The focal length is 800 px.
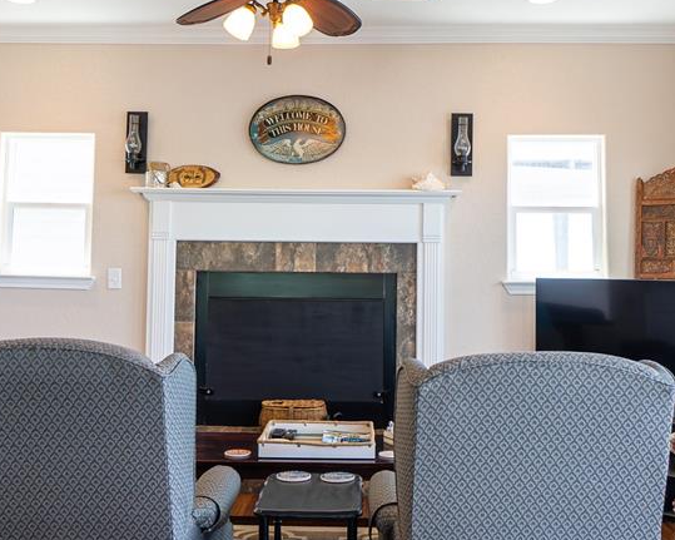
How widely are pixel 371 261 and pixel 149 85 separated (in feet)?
5.93

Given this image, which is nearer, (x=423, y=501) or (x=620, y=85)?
(x=423, y=501)

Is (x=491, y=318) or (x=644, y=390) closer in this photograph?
(x=644, y=390)

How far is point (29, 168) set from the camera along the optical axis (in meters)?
5.13

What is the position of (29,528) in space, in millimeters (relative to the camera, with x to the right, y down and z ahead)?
(-779, 649, 2040)

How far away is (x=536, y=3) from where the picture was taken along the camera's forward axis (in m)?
4.52

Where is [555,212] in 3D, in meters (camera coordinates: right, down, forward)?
(1.36, -0.37, 5.10)

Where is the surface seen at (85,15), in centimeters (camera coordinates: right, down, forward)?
(-153, -155, 476)

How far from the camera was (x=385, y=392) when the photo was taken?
5004 millimetres

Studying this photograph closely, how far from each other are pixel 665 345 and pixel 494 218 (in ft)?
4.02

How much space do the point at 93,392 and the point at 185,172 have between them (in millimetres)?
3176

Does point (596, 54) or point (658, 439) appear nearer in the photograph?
point (658, 439)

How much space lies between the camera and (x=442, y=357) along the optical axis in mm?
4948

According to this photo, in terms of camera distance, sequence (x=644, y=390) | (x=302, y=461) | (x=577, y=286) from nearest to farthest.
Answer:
1. (x=644, y=390)
2. (x=302, y=461)
3. (x=577, y=286)

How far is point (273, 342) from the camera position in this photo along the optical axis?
501cm

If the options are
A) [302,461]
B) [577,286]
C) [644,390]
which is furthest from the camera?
[577,286]

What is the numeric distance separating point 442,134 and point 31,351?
11.7ft

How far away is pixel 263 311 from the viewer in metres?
5.02

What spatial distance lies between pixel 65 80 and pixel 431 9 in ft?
7.74

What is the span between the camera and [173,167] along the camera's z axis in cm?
503

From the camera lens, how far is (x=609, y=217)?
198 inches

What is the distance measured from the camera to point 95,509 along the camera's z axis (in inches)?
79.6

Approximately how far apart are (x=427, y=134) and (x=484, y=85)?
47 cm
